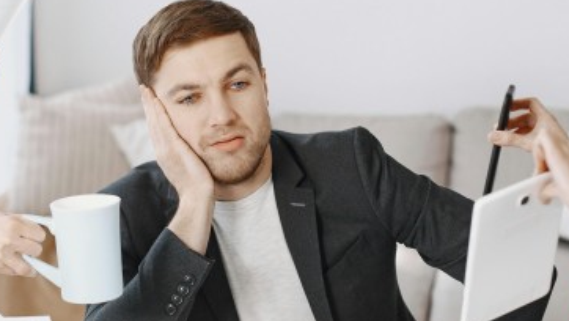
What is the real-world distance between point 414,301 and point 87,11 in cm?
184

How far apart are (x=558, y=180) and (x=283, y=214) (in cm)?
57

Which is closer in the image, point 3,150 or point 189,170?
point 189,170

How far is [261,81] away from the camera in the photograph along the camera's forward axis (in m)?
1.59

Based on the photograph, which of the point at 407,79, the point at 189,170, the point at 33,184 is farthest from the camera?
the point at 407,79

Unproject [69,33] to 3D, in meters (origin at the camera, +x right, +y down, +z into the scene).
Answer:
(-0.89, -0.53, 3.64)

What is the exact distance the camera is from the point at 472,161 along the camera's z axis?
3.15 metres

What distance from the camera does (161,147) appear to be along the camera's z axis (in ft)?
4.72

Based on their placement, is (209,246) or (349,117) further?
(349,117)

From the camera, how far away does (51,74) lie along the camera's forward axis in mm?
3679

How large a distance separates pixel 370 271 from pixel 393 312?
10 cm

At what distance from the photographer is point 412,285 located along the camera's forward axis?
267 centimetres

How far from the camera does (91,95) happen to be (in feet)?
10.8

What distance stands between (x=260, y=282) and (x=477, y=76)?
2136 mm

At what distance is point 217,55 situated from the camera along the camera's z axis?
4.97 ft

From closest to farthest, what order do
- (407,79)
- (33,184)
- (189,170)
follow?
(189,170) → (33,184) → (407,79)

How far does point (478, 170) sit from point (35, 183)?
5.03 feet

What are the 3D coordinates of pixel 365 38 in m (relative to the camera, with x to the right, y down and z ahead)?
(0.31, -0.47, 3.49)

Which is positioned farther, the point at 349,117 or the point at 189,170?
the point at 349,117

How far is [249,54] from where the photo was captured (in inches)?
61.5

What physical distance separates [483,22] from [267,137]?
209cm

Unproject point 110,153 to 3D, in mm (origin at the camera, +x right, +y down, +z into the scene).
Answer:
(-610, -25, 3068)

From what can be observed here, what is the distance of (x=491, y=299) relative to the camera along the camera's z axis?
106 cm
